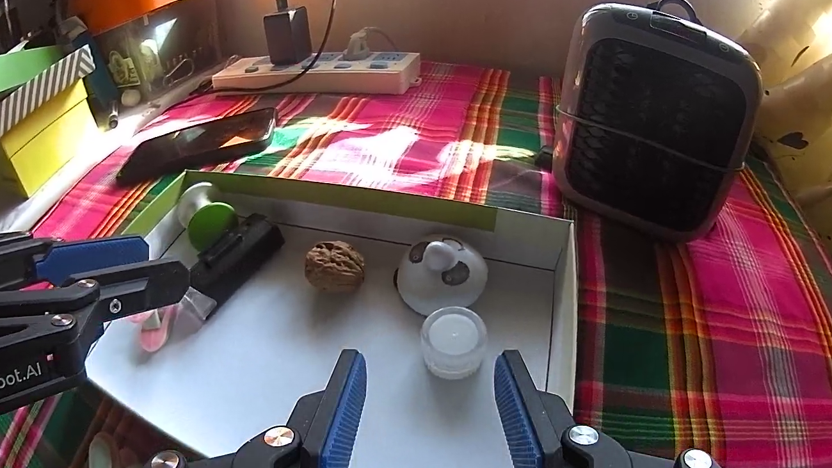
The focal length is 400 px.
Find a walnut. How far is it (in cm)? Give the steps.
Position in the image: (334, 266)
Endpoints: (304, 268), (364, 265)
Size in the image = √((364 - 304)² + (268 - 265)²) = 60 px
True size ≈ 2.9 cm
Distance = focal length × true size / size in the image = 400 × 2.9 / 60 = 19.3 cm
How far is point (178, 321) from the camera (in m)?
0.179
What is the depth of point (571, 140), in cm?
21.1
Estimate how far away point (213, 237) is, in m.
0.203
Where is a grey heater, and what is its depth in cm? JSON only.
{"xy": [654, 127], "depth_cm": 17.7}
